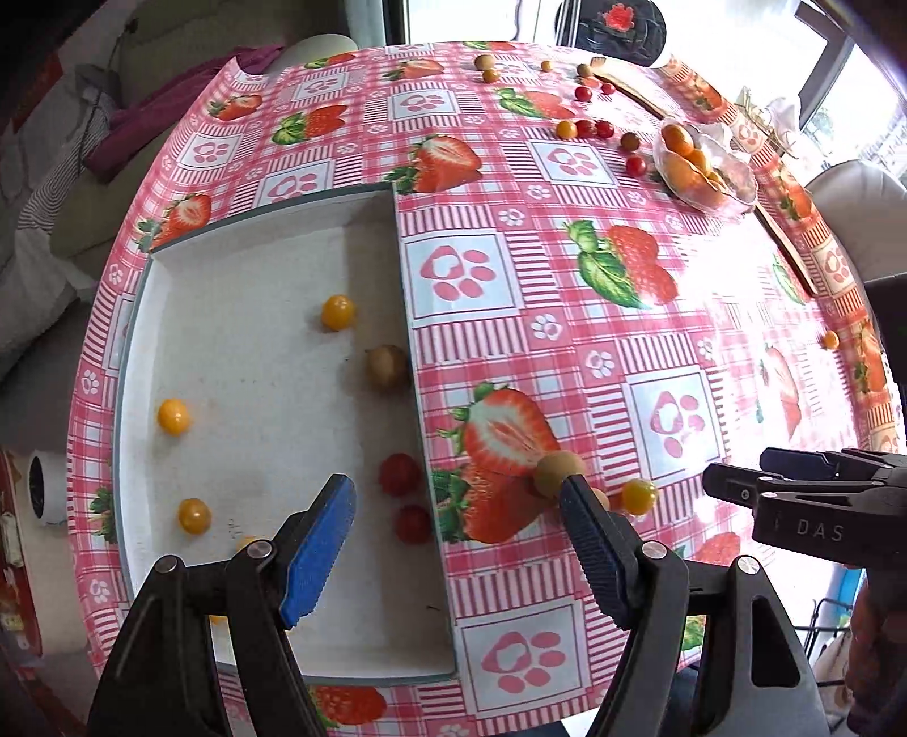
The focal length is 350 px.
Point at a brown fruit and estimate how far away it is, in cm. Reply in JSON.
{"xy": [385, 361], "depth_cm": 17.2}
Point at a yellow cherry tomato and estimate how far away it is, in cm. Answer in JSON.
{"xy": [174, 418], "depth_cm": 16.2}
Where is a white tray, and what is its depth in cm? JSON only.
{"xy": [228, 334], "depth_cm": 19.9}
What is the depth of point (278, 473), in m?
0.175
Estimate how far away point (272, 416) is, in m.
0.184
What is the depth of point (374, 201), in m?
0.211
